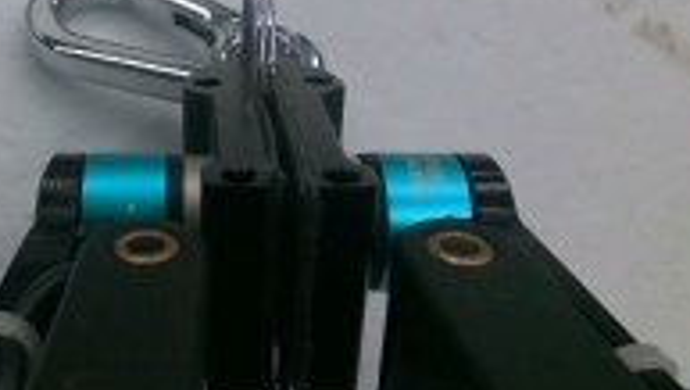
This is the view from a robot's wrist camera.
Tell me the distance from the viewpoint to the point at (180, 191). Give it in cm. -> 8.2
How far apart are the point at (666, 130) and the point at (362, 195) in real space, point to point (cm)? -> 9.0
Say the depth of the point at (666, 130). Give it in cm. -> 15.0
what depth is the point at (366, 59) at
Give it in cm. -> 13.8
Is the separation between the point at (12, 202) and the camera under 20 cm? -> Yes.
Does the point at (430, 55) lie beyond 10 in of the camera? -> No.
